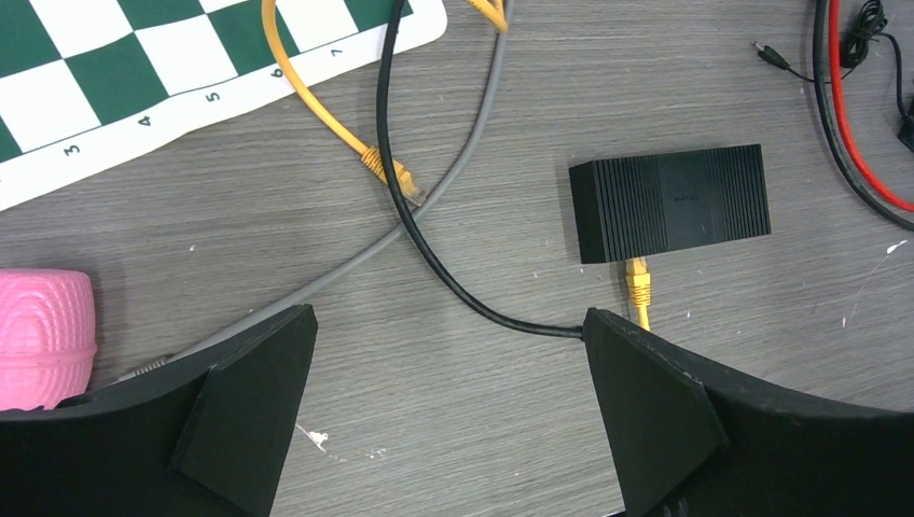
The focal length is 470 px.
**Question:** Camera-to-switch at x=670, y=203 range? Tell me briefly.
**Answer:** 12 in from the camera.

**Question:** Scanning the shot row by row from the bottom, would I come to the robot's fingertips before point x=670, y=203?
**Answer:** Yes.

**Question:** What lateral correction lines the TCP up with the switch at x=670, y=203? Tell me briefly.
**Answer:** That's 6 in right.

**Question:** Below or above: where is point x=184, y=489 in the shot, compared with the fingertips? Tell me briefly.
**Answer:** In the shot, point x=184, y=489 is below the fingertips.

